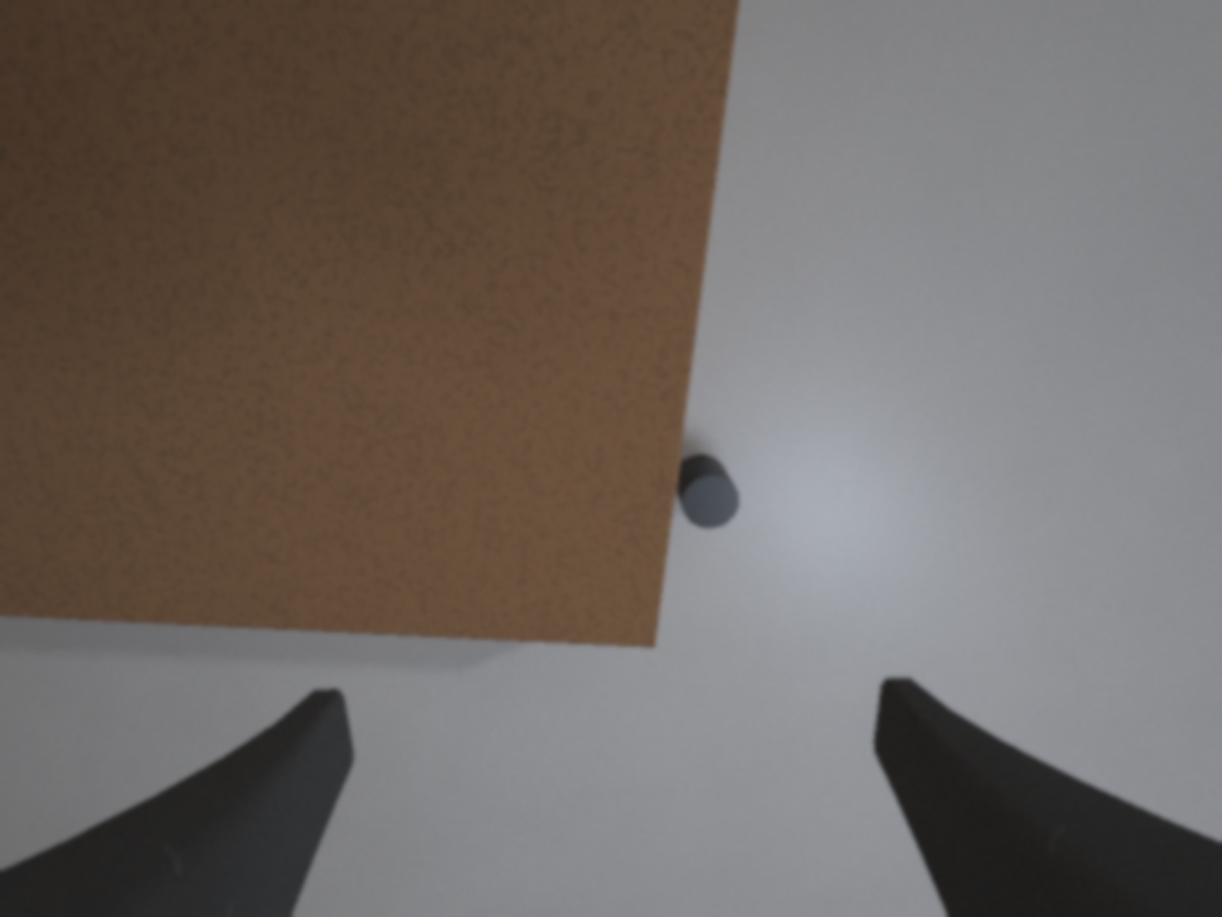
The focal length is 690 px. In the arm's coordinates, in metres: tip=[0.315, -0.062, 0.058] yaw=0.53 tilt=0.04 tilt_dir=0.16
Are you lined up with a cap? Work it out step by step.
Cap: at (707, 493)
Spot straight below the gripper: (596, 484)
Error right in the picture ≈ 0.031 m
Error up in the picture ≈ -0.009 m
Picture right, in the arm's axes = (cos(yaw), sin(yaw)) = (cos(0.53), sin(0.53)) = (0.863, 0.506)
Picture up, in the arm's axes = (-sin(yaw), cos(yaw)) = (-0.506, 0.863)
Move = error right × picture right + error up × picture up = 0.031 × (0.863, 0.506) + (-0.009) × (-0.506, 0.863) = (0.031, 0.008) m
Target = tip + move = (0.315, -0.062) + (0.031, 0.008) = (0.346, -0.054) m
Length of the move = √(0.031² + 0.008²) = 0.032 m
Lined up (within 0.02 m)? 0.032 ≥ 0.02, so no
